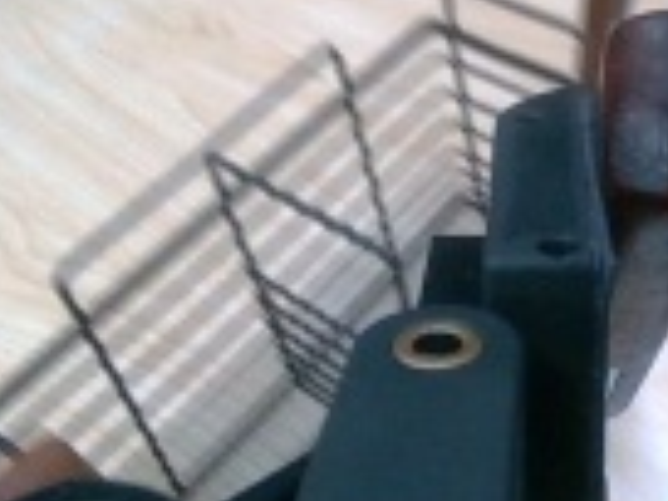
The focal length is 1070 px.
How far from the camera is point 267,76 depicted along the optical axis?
57.2cm

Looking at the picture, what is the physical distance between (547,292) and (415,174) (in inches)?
16.78

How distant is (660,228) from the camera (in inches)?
3.36

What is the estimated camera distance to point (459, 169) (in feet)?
1.616

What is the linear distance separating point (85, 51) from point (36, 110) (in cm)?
4.8

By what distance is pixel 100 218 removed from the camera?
53.0cm

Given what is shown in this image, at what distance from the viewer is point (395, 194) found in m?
0.493

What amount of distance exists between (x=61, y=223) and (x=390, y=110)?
0.163m

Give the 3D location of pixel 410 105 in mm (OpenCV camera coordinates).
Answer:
(39, -72, 530)

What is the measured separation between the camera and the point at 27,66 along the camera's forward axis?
61.9 centimetres

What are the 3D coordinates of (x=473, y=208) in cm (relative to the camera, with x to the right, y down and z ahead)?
(6.3, -1.9, 47.5)

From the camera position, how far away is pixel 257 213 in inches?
20.09

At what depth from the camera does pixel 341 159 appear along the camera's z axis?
521mm

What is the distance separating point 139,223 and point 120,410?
10.0 centimetres
